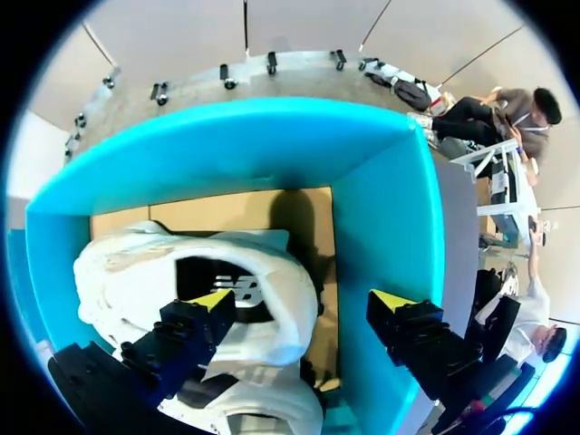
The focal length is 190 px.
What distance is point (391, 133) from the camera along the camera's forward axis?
0.08 m

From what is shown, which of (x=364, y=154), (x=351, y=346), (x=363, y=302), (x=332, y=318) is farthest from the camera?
(x=332, y=318)

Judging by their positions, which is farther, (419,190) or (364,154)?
(364,154)

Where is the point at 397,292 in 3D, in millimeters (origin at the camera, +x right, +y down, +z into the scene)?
(56, 41, 98)

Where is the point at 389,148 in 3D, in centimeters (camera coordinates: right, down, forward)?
(4.8, -4.1, 9.2)

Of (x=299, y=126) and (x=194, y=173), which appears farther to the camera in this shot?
(x=194, y=173)

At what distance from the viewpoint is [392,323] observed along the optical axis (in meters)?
0.07

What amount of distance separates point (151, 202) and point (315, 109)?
0.642ft

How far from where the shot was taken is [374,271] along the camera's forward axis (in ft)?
0.41

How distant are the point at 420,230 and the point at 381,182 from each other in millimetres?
41

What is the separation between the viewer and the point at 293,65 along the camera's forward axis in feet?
3.36

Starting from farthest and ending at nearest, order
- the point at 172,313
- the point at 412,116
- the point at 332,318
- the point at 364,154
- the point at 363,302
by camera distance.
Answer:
the point at 412,116, the point at 332,318, the point at 363,302, the point at 364,154, the point at 172,313

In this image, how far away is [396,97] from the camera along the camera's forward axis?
3.807 ft

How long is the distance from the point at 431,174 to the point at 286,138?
6.8 centimetres

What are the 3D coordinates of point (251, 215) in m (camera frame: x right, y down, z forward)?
(-0.052, -0.008, 0.189)

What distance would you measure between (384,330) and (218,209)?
0.18 meters

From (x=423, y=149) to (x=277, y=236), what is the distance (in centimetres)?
15.0

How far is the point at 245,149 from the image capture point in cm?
8.8

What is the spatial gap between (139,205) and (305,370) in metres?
0.29

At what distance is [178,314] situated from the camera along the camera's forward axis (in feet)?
0.21

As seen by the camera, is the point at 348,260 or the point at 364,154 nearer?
the point at 364,154

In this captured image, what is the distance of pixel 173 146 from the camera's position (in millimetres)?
67

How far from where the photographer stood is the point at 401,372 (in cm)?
8.2
